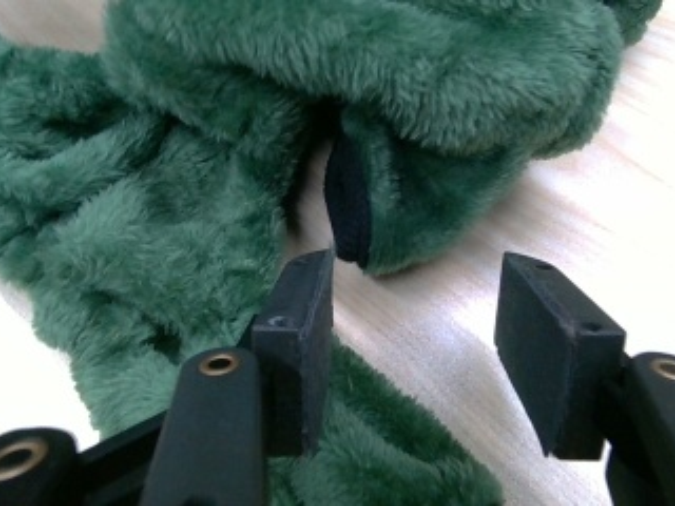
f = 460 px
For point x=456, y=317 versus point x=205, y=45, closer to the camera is point x=205, y=45.
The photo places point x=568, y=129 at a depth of 10.6 cm.
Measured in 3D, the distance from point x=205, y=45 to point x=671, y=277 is 13.4 cm.
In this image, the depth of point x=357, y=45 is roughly 9.6 cm.
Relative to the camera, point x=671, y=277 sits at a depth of 12.0 cm.
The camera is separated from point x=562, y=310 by 6.8 cm.
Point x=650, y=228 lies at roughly 12.7 cm from the camera.
